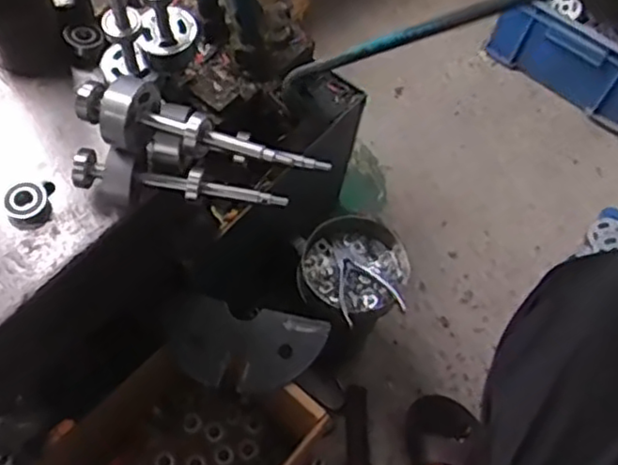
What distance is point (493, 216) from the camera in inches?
45.23

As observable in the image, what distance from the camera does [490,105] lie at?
1253mm

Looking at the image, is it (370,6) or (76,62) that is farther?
(370,6)

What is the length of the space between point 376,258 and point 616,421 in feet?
1.296

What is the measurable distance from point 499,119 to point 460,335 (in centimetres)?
43.5

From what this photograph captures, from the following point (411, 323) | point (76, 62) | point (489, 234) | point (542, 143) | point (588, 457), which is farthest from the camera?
point (542, 143)

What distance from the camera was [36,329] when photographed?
810mm

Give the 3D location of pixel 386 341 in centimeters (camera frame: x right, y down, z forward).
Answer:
(11.3, 16.0, 100.4)

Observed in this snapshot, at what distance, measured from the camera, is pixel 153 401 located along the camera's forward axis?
0.875 meters

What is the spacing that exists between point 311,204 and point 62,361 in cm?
42.1

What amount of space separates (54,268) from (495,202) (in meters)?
0.825

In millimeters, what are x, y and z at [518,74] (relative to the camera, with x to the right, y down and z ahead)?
(382, -287, 1279)

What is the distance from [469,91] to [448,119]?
0.240ft

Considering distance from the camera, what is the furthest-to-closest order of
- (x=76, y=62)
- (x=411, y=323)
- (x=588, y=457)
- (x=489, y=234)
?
(x=489, y=234)
(x=411, y=323)
(x=76, y=62)
(x=588, y=457)

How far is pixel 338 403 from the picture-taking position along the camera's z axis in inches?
37.34

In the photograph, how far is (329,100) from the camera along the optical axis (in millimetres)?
876

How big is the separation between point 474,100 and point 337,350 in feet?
1.811

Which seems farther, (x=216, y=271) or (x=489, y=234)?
(x=489, y=234)

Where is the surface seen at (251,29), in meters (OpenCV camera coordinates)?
(-0.059, -0.205, 0.694)

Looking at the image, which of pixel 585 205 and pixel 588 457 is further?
pixel 585 205

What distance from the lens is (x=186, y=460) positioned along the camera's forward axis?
0.854 m

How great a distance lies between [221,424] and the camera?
88.0cm

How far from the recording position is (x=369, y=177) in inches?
44.77
